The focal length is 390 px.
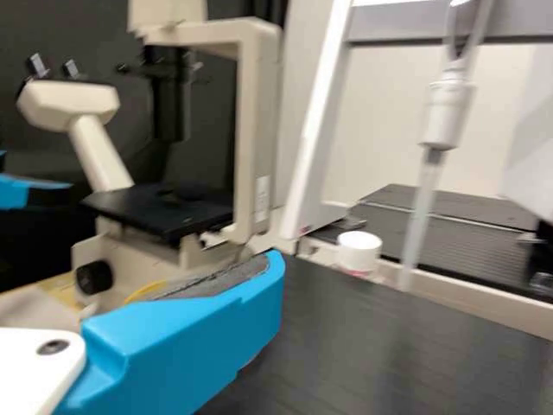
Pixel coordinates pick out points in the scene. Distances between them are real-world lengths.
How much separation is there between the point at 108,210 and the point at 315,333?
0.310 meters

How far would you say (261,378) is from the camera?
22.2cm

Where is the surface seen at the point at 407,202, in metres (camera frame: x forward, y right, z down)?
(0.793, 0.266, -0.009)

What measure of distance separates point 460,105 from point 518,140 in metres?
0.312

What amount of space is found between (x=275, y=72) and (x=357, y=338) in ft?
0.916

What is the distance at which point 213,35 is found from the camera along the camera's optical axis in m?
0.401

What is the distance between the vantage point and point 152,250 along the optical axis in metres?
0.513

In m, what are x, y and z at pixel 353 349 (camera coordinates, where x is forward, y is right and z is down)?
(0.257, 0.051, 0.094)

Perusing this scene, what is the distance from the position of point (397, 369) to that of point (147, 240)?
0.393m

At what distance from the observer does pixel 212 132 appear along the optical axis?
1.116 metres

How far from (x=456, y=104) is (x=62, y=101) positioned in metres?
0.511

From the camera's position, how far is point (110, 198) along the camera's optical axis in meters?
0.513

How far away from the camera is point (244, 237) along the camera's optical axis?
455mm

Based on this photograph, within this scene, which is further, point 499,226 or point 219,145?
point 219,145

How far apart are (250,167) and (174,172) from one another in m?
0.655

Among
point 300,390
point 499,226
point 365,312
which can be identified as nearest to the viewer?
point 300,390

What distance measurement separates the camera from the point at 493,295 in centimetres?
39.6

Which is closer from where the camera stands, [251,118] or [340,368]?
[340,368]

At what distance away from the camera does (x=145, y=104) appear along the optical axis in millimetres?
908

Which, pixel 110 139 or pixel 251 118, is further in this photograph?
pixel 110 139

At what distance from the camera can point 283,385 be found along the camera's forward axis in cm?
21.8

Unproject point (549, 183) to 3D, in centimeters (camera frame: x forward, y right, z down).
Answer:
(47.5, 33.1, -2.8)

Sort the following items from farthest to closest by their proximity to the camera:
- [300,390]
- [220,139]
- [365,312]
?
[220,139]
[365,312]
[300,390]
